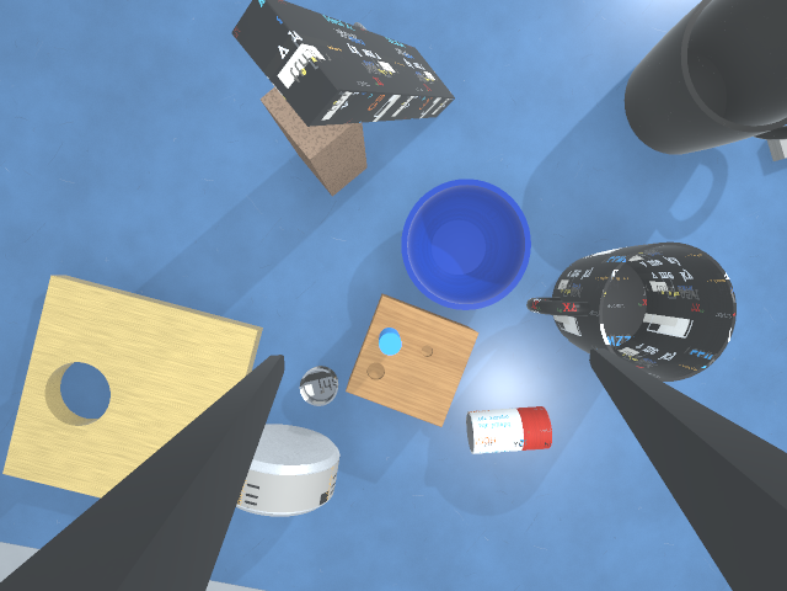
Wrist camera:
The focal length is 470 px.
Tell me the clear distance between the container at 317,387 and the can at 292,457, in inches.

0.9

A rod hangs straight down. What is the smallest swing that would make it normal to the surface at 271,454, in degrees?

90

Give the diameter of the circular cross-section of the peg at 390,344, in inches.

0.6

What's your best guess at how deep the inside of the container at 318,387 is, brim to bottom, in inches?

0.4

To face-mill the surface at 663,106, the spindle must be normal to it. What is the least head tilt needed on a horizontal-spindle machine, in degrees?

3

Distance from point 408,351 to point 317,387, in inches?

3.6

